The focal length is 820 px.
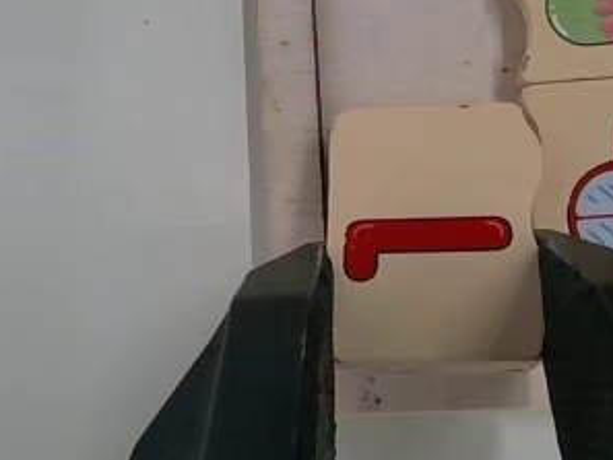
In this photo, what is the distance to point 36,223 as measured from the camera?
0.130 m

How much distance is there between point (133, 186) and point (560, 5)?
2.71 inches

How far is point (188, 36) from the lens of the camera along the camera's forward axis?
12.5 centimetres

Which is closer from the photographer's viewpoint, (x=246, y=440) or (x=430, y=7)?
(x=246, y=440)

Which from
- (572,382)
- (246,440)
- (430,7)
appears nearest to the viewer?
(246,440)

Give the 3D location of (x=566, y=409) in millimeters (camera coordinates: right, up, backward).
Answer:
(29, -20, -90)

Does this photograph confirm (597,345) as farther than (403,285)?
No

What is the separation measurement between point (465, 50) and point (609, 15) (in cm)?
2.1

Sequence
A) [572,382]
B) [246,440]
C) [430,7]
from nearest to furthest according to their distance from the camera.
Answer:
[246,440] < [572,382] < [430,7]

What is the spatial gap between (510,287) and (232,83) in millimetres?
53

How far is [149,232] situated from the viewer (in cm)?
12.6

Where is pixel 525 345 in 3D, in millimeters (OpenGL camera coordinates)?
(27, -14, -99)

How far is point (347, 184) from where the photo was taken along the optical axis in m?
0.105

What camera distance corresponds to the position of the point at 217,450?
65mm

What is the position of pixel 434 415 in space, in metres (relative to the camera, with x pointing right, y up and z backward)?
(0.018, -0.026, -0.117)

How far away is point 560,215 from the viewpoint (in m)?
0.111

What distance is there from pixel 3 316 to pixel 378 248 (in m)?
0.063

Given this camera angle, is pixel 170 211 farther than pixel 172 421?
Yes

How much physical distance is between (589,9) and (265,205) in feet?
0.179

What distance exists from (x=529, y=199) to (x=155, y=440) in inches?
2.15

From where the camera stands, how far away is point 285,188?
0.396 feet

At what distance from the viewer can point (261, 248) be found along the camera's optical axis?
0.400 ft

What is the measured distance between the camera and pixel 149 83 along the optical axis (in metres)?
0.126
